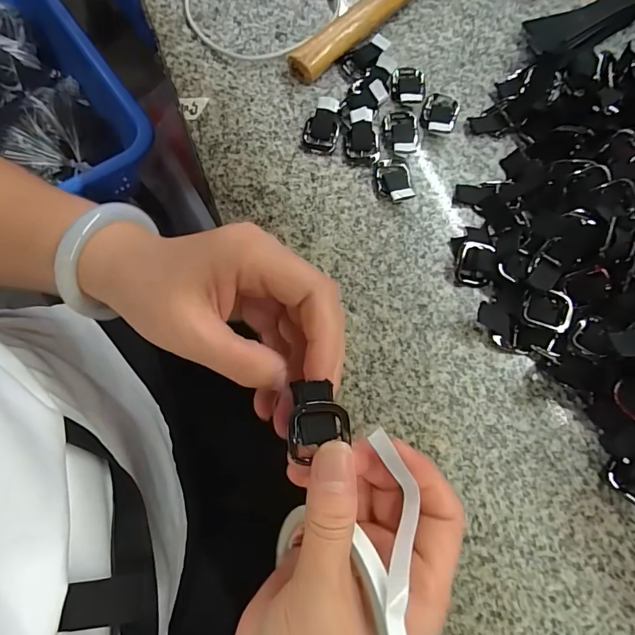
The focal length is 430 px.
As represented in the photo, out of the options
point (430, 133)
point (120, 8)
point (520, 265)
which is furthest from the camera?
point (120, 8)

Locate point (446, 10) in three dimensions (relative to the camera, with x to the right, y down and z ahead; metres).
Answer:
(0.106, -0.254, 0.371)

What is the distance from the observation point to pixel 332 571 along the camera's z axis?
0.539 feet

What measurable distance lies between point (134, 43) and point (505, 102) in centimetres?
143.9

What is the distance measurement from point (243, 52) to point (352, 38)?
8.8 centimetres

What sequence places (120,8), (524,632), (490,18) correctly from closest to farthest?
(524,632), (490,18), (120,8)

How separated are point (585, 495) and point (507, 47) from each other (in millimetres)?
338

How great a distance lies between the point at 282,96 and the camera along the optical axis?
1.113ft

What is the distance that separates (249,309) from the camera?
0.711ft

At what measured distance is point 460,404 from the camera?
0.278 m

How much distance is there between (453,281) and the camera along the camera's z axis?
302 millimetres

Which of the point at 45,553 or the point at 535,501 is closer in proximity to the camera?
the point at 45,553

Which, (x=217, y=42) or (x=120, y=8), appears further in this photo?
(x=120, y=8)

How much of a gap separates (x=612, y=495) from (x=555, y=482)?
32 mm

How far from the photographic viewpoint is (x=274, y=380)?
190 millimetres

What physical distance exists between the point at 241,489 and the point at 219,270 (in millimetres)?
262

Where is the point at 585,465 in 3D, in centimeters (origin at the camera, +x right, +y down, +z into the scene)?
(16.0, 9.0, 27.2)

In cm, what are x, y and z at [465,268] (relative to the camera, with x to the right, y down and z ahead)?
(10.0, -3.3, 30.2)

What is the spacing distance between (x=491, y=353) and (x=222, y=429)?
23.7cm

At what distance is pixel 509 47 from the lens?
0.364m

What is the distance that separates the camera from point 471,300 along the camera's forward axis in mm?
299

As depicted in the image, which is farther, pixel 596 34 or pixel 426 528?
pixel 596 34

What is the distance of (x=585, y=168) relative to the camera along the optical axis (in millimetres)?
292
